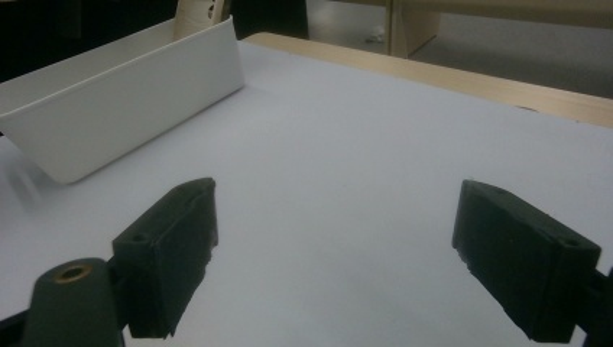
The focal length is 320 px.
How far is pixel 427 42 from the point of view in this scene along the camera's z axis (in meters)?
2.109

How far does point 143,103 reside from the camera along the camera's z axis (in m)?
0.357

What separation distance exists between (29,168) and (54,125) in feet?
0.397

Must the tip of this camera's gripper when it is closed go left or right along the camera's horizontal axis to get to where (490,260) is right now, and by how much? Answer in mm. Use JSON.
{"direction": "right", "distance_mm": 40}

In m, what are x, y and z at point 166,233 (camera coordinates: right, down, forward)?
(-0.030, 0.013, 0.067)

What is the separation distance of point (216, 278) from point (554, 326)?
21.5cm

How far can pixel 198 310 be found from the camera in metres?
0.222

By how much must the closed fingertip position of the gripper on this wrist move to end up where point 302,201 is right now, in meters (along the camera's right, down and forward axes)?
(-0.012, 0.019, 0.171)

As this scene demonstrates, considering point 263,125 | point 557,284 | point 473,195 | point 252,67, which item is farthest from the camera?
point 252,67

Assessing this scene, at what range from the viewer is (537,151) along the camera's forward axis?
0.951ft

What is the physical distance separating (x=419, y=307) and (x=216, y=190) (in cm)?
20.6

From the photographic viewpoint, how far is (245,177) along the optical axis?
316mm

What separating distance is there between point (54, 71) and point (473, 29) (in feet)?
8.121

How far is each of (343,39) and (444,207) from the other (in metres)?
2.306

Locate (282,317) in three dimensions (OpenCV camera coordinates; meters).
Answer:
(-0.016, 0.097, 0.210)

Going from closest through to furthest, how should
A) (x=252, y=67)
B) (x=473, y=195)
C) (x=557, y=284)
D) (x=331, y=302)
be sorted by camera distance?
1. (x=557, y=284)
2. (x=473, y=195)
3. (x=331, y=302)
4. (x=252, y=67)

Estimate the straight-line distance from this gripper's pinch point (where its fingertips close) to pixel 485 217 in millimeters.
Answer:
49

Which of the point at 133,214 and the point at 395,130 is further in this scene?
the point at 395,130

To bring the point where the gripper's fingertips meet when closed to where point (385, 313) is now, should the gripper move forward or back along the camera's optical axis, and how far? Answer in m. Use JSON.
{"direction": "forward", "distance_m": 0.091}

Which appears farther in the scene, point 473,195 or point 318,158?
point 318,158

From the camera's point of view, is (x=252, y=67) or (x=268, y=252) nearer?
(x=268, y=252)

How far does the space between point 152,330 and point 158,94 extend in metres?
0.353

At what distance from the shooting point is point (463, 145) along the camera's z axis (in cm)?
30.9

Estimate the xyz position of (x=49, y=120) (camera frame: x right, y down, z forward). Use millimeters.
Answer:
(-247, -51, 300)

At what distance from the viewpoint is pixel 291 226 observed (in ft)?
0.870

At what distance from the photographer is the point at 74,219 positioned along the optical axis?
0.999 ft

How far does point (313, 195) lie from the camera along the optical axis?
0.286 meters
